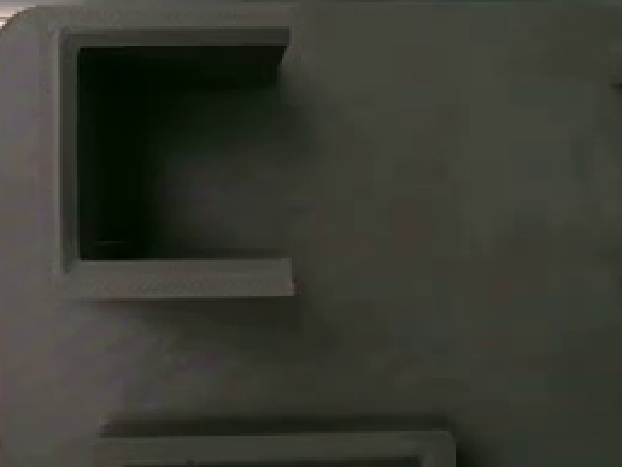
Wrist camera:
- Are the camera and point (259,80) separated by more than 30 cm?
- No.
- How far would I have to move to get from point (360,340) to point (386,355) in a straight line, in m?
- 0.005 m.
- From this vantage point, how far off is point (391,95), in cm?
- 16.7 cm.
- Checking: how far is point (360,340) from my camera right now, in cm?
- 16.6 cm.
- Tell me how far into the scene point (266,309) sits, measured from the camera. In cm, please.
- 16.4 cm.
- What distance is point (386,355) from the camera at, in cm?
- 16.7 cm.
